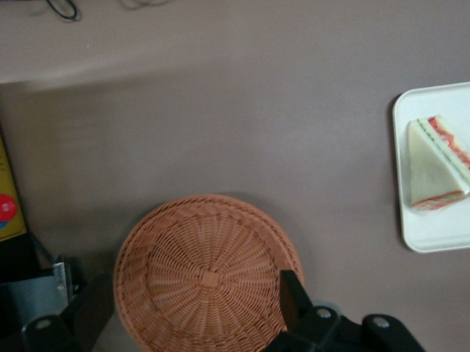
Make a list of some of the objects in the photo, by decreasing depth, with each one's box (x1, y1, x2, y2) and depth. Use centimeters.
brown wicker basket: [114, 194, 303, 352], 47.3 cm
white tray: [393, 82, 470, 252], 46.8 cm
yellow box: [0, 137, 26, 241], 45.3 cm
sandwich: [408, 115, 470, 210], 41.3 cm

